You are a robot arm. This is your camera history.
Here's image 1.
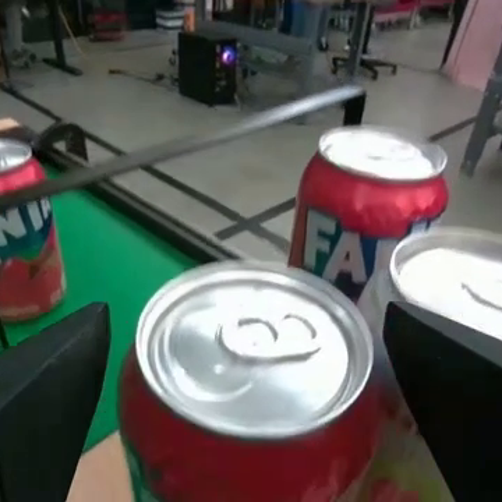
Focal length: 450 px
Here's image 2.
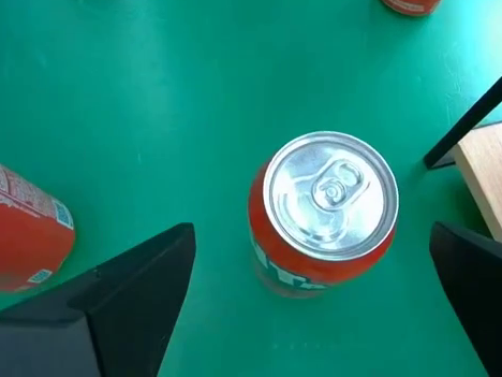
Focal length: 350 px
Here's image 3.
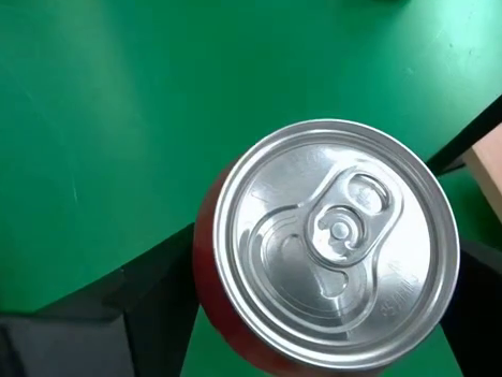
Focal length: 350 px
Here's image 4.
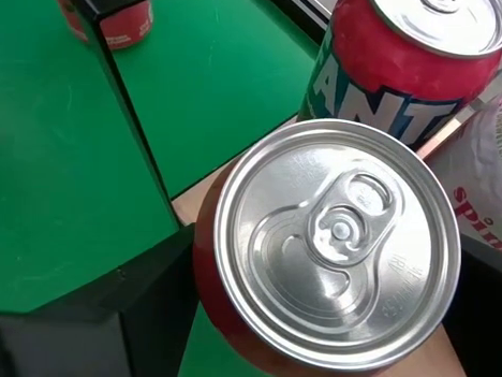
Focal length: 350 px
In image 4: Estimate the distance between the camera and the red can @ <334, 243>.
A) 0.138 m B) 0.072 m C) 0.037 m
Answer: B
